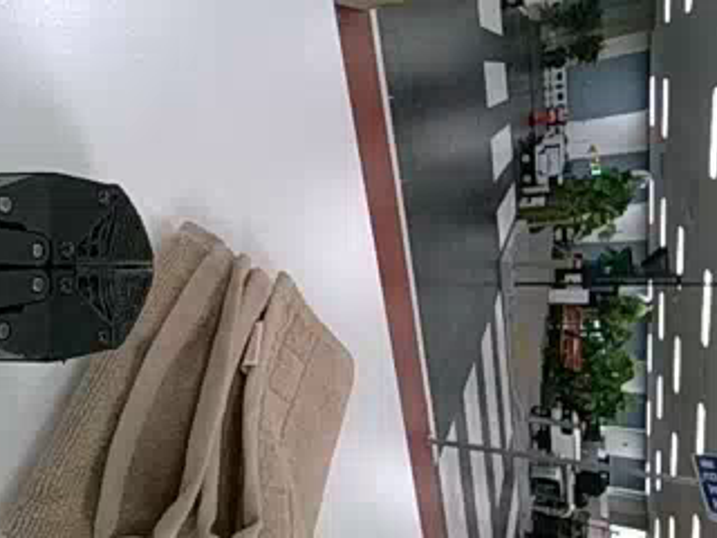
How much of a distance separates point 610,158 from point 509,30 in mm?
7242

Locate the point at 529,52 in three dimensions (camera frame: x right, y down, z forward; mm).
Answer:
(3678, -4688, 10812)

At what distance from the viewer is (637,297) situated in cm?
1280.1

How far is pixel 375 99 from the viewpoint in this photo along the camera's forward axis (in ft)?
9.46

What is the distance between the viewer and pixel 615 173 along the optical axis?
9.18m

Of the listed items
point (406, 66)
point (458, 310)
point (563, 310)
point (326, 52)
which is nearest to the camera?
point (326, 52)

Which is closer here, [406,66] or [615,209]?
[406,66]

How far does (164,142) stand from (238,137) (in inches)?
2.80

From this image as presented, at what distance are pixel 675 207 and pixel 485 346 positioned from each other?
6.98 meters

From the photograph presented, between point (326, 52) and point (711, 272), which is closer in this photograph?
point (326, 52)

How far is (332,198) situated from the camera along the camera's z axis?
1.547ft

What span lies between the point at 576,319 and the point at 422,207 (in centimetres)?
1031.9

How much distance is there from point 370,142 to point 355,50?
1.652 ft

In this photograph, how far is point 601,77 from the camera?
13.42 metres

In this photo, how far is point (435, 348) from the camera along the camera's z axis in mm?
3885

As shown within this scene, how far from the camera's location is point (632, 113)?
43.996ft

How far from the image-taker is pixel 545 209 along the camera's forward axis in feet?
27.71

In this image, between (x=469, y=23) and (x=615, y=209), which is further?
(x=615, y=209)

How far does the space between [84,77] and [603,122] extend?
1559.0cm

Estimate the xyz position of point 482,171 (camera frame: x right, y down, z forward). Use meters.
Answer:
(1.440, -1.145, 5.843)

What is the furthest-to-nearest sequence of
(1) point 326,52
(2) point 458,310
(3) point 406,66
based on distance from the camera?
1. (2) point 458,310
2. (3) point 406,66
3. (1) point 326,52

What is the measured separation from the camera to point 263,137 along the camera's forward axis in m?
0.37

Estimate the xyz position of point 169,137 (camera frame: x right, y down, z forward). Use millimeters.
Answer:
(-117, -81, 289)
